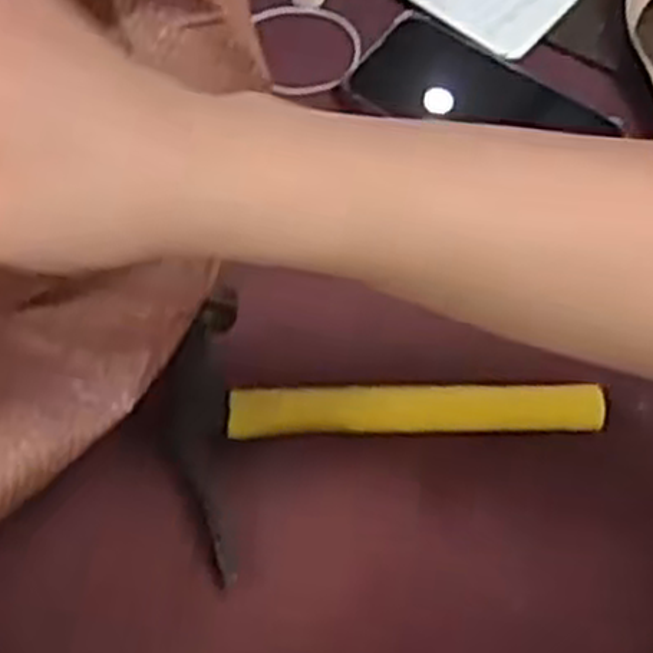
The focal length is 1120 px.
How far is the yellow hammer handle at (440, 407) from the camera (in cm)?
51.1
